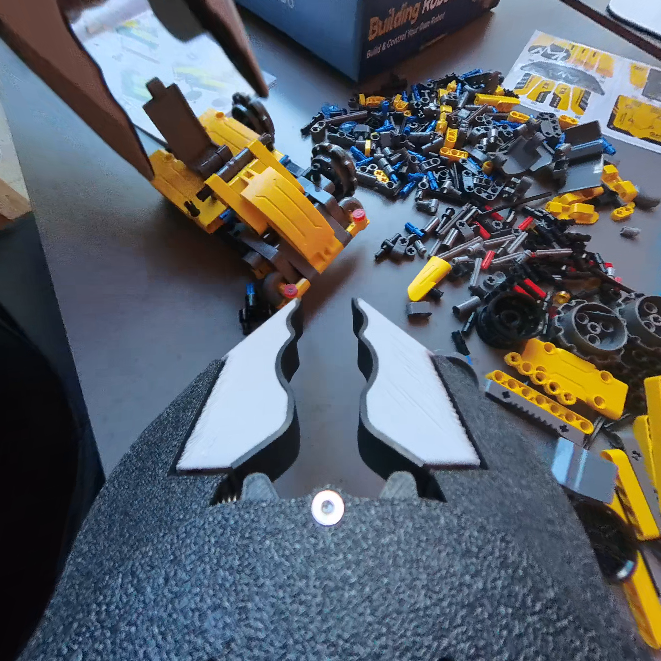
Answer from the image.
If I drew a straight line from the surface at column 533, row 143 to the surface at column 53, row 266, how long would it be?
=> Roughly 360 mm.
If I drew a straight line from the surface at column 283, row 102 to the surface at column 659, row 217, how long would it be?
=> Roughly 318 mm.
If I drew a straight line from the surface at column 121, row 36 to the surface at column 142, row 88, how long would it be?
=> Roughly 79 mm.
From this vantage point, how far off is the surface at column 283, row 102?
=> The depth is 252 mm.
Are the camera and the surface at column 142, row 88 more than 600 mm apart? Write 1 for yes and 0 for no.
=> 0
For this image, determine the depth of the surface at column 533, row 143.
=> Close to 212 mm.
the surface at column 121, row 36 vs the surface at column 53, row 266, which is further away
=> The surface at column 121, row 36, by depth.
